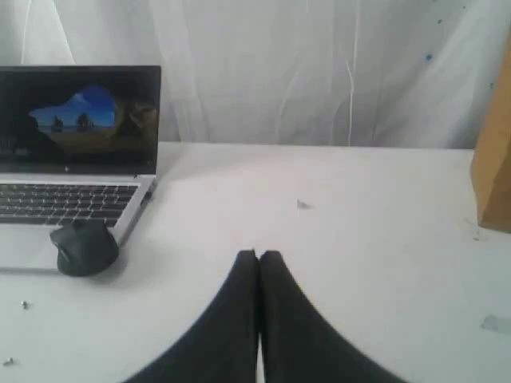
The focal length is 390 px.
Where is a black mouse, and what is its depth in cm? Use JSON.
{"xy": [84, 248], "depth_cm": 47.2}
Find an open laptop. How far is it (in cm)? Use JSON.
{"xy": [76, 152], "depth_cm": 67.3}
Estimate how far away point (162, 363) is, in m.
0.064
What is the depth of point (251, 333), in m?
0.075
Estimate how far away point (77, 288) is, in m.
0.475
